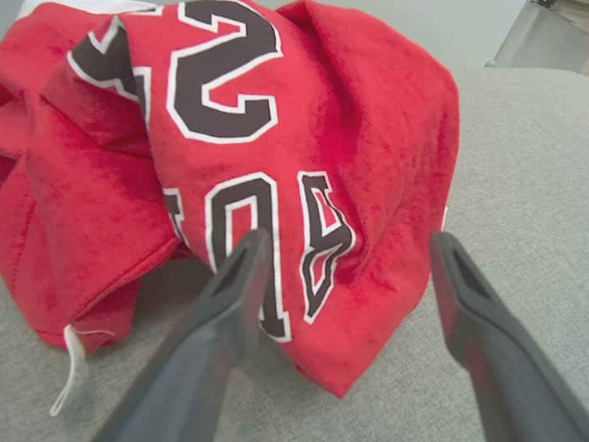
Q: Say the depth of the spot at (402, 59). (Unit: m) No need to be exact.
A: 0.18 m.
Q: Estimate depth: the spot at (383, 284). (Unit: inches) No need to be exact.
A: 7 in.
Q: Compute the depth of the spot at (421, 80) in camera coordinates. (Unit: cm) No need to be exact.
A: 17 cm.
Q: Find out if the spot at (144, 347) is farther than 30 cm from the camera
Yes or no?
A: No.
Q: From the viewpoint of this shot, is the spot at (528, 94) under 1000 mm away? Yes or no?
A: Yes.
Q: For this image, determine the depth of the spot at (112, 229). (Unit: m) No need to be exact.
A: 0.16 m.
